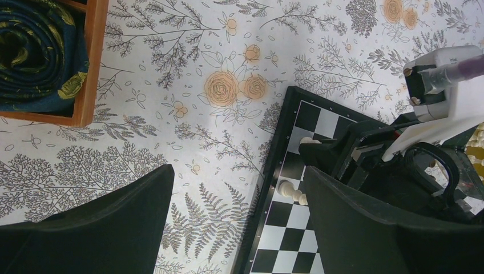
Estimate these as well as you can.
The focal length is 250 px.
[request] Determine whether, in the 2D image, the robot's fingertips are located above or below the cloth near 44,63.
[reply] below
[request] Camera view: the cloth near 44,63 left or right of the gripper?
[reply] left
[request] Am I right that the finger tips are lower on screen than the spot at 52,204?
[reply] no
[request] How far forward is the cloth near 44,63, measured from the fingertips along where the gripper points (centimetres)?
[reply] roughly 8.0 centimeters
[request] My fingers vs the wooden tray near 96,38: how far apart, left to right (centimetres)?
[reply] left: 11.7 centimeters
